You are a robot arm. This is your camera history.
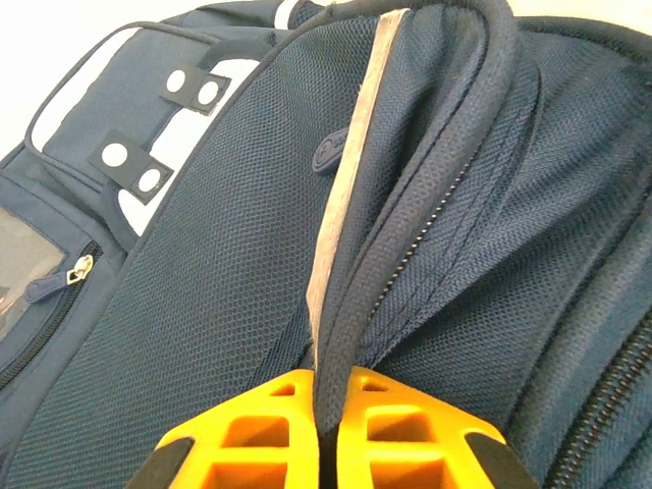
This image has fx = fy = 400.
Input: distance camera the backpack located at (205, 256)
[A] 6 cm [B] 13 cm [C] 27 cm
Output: B
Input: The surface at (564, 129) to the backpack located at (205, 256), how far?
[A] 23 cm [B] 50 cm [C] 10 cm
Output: C
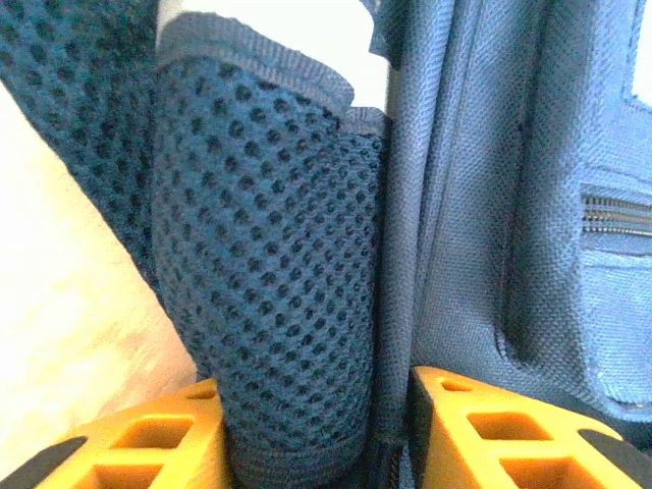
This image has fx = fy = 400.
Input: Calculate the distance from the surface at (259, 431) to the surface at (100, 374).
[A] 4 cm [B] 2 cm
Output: A
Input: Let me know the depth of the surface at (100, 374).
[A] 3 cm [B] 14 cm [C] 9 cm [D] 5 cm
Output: C
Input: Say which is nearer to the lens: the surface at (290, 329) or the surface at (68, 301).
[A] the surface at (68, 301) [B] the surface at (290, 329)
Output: B
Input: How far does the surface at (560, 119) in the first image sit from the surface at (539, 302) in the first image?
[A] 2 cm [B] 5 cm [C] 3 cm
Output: B
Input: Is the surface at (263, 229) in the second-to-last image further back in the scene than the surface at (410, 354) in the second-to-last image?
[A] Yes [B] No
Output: A
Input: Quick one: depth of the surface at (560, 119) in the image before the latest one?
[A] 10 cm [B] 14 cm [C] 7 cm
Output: A
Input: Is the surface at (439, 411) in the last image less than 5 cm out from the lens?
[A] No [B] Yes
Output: A
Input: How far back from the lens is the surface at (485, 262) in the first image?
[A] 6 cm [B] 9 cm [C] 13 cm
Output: B
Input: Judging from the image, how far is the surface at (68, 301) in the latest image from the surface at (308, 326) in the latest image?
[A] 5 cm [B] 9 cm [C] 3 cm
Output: A
